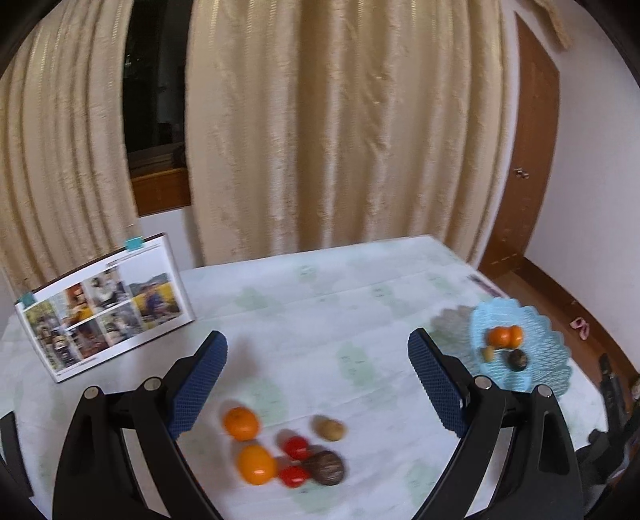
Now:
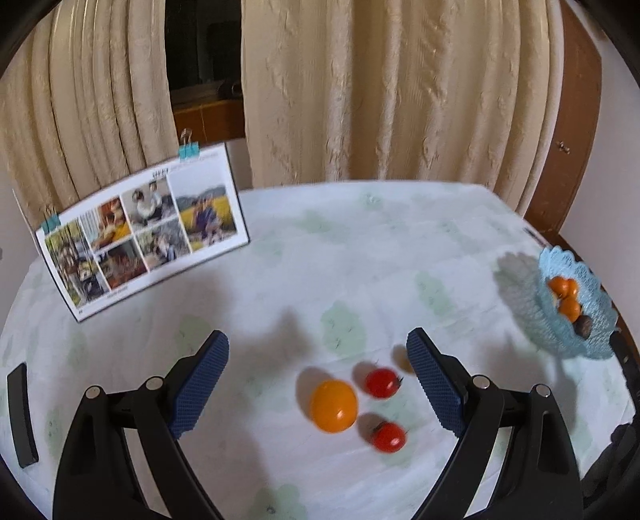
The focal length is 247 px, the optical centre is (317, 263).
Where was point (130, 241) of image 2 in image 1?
[94, 320]
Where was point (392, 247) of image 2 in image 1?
[320, 320]
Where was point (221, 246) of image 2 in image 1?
[170, 325]
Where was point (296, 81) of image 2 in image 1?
[240, 149]
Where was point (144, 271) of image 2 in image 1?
[108, 345]
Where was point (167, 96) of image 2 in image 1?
[124, 165]
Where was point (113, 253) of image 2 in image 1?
[82, 329]
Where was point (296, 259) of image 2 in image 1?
[232, 337]
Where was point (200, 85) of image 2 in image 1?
[158, 147]
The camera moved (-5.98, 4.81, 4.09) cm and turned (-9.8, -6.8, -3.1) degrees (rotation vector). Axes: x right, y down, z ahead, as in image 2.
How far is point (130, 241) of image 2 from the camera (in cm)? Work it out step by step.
Same point in image 1: (94, 320)
Lens distortion: too large to triangulate
Depth by eye ≈ 24.1 cm
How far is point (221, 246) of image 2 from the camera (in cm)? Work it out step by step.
Same point in image 1: (170, 325)
Lens distortion: too large to triangulate
Depth by eye ≈ 31.7 cm
